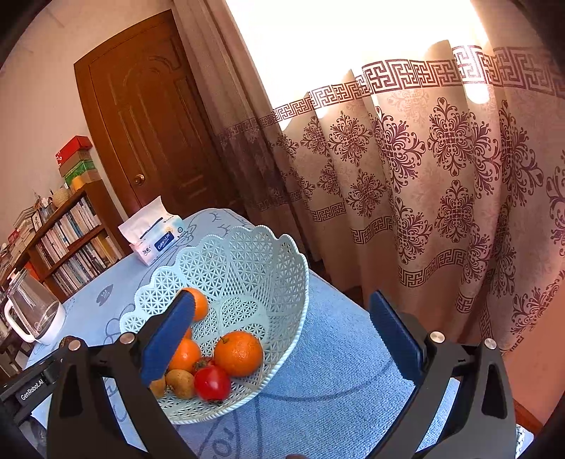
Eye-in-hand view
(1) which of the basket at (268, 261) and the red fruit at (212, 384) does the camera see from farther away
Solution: The basket
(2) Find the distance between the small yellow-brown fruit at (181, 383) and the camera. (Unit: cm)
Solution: About 12.4 centimetres
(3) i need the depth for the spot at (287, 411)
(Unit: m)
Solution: About 0.114 metres
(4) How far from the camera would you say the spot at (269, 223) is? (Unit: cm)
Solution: About 114.7 centimetres
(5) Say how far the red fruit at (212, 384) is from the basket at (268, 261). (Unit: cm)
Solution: About 13.6 centimetres
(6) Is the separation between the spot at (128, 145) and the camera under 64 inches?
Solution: Yes
